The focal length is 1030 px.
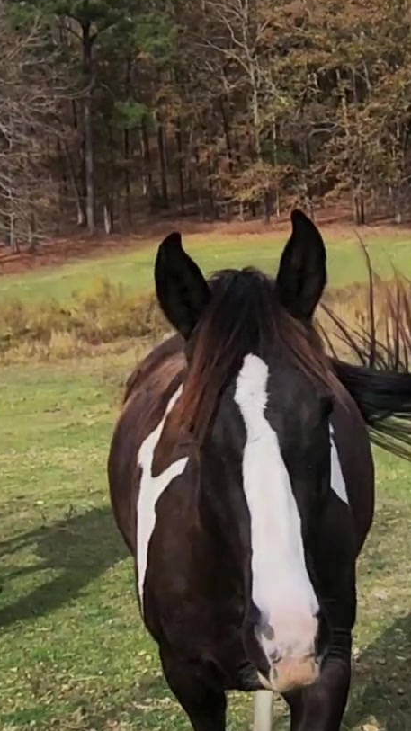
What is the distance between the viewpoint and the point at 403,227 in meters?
5.70

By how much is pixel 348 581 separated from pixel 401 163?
400 centimetres

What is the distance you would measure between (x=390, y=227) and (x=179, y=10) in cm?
160

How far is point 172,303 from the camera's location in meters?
2.05

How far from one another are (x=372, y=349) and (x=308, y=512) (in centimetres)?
158

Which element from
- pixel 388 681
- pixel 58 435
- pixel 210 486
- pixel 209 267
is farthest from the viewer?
pixel 58 435

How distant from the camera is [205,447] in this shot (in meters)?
1.87

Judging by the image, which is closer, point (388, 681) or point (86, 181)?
point (388, 681)

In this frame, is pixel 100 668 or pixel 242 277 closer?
pixel 242 277

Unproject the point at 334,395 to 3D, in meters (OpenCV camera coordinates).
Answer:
(0.24, 0.05, 1.93)

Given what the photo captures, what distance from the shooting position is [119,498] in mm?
3161

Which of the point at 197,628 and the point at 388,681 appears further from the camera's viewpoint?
the point at 388,681

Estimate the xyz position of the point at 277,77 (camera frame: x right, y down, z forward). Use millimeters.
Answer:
(389, -1560, 5483)

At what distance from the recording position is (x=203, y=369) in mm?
1919

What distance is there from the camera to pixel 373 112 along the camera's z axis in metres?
5.74

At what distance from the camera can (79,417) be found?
7987 millimetres

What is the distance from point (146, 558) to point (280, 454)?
2.42ft

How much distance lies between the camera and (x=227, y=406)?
1.83 meters

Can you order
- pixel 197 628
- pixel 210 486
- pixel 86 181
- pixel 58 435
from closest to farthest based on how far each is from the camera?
pixel 210 486, pixel 197 628, pixel 86 181, pixel 58 435

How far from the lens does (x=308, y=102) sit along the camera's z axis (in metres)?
5.51

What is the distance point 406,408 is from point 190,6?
2.85 m

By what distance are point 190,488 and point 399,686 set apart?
7.21 ft

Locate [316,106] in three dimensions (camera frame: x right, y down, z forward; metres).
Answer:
(0.61, -1.43, 5.58)
